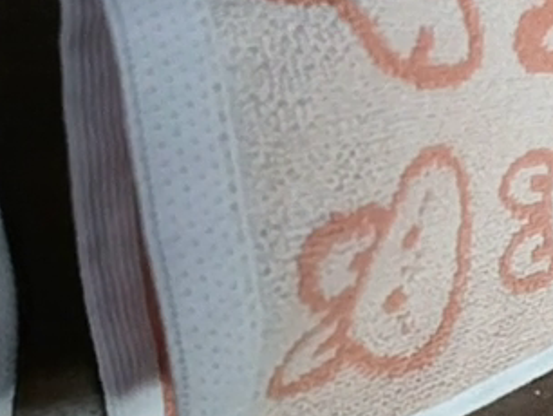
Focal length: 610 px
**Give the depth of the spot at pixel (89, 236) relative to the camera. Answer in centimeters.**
around 11.4 centimeters

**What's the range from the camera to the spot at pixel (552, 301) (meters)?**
around 0.155 meters

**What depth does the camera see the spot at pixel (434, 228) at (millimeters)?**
around 125 millimeters

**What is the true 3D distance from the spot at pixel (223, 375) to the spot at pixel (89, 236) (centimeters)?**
around 4.6 centimeters

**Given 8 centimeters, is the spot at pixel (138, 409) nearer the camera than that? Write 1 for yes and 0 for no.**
0

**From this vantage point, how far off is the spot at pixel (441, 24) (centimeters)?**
around 12.2 centimeters

